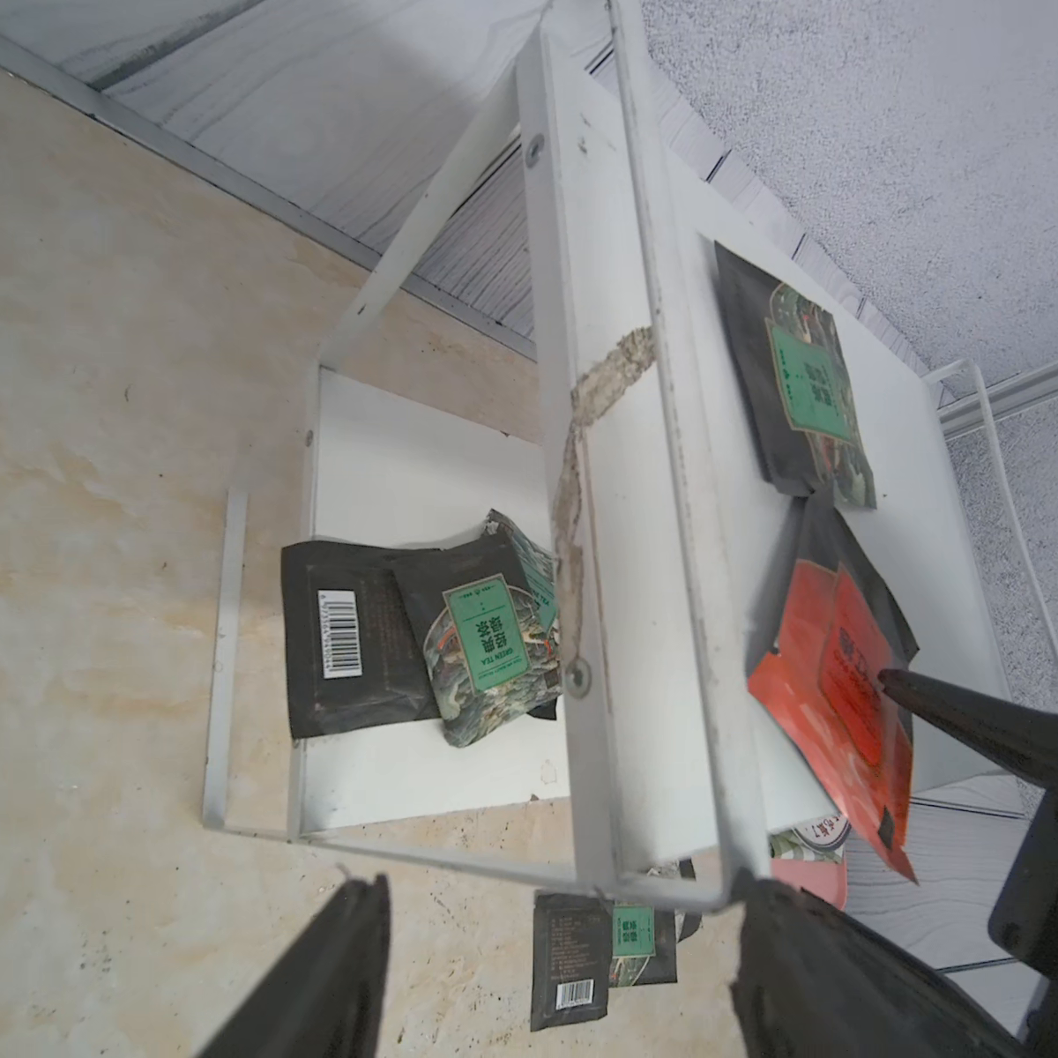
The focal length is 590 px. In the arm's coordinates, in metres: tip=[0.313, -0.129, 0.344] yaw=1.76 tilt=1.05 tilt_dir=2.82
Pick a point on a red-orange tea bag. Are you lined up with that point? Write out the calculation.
Red-orange tea bag: at (812, 659)
Where the gripper would land if it went straight down: (155, 844)
Gap right in the image ~ 0.083 m
Gap up in the image ~ 0.046 m
Image right, in the arm's axes = (cos(yaw), sin(yaw)) = (cos(1.76), sin(1.76)) = (-0.188, 0.982)
Image up, in the arm's axes = (-sin(yaw), cos(yaw)) = (-0.982, -0.188)
Move = gap right * image right + gap up * image up = 0.083 * (-0.188, 0.982) + 0.046 * (-0.982, -0.188) = (-0.061, 0.073) m
Target = tip + move = (0.313, -0.129) + (-0.061, 0.073) = (0.252, -0.056) m
Distance to move = sqrt((-0.061)**2 + 0.073**2) = 0.095 m
Lined up (within 0.02 m)? 0.095 >= 0.02, so no
